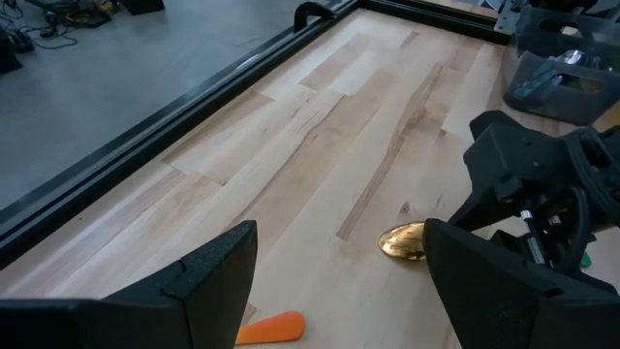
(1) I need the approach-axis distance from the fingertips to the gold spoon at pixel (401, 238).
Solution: 16.3 cm
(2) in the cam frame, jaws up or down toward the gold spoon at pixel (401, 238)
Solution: Down
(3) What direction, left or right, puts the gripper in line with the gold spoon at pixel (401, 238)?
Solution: Right
